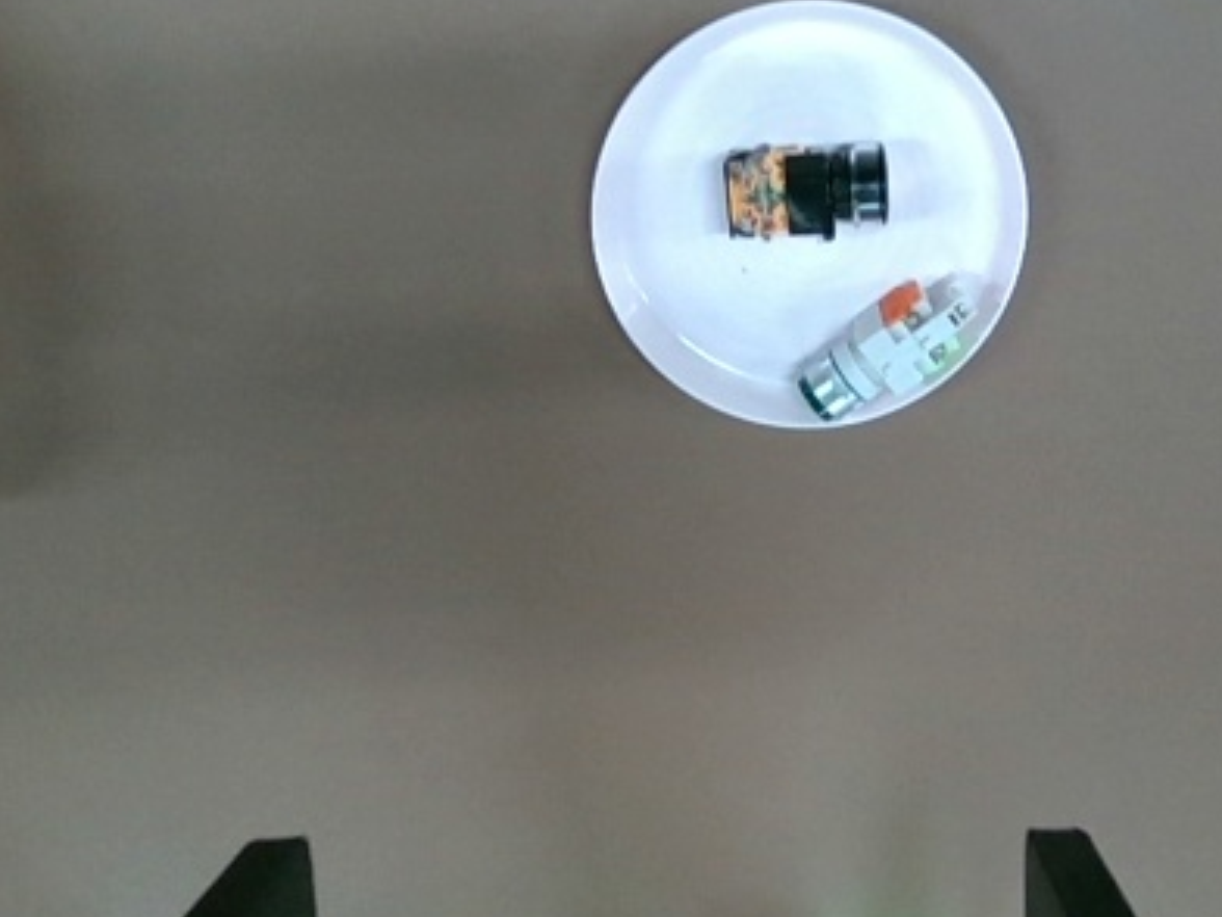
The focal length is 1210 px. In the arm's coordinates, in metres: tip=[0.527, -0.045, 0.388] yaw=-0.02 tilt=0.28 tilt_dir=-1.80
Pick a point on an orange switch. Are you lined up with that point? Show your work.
Orange switch: at (802, 188)
Spot straight below the gripper: (765, 228)
Gap right in the image: about 0.015 m
Gap up in the image: about 0.017 m
Image right, in the arm's axes = (cos(yaw), sin(yaw)) = (cos(-0.02), sin(-0.02)) = (1.000, -0.020)
Image up, in the arm's axes = (-sin(yaw), cos(yaw)) = (0.020, 1.000)
Move = gap right * image right + gap up * image up = 0.015 * (1.000, -0.020) + 0.017 * (0.020, 1.000) = (0.015, 0.017) m
Goal = tip + move = (0.527, -0.045) + (0.015, 0.017) = (0.542, -0.028) m
Length of the move = sqrt(0.015^2 + 0.017^2) = 0.023 m
Lined up (within 0.02 m)? 0.023 >= 0.02, so no
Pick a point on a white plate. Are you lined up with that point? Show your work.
White plate: at (674, 304)
Spot straight below the gripper: (765, 228)
Gap right in the image: about -0.042 m
Gap up in the image: about -0.040 m
Image right, in the arm's axes = (cos(yaw), sin(yaw)) = (cos(-0.02), sin(-0.02)) = (1.000, -0.020)
Image up, in the arm's axes = (-sin(yaw), cos(yaw)) = (0.020, 1.000)
Move = gap right * image right + gap up * image up = -0.042 * (1.000, -0.020) + (-0.040) * (0.020, 1.000) = (-0.043, -0.039) m
Goal = tip + move = (0.527, -0.045) + (-0.043, -0.039) = (0.484, -0.084) m
Length of the move = sqrt((-0.043)^2 + (-0.039)^2) = 0.058 m
Lined up (within 0.02 m)? 0.058 >= 0.02, so no
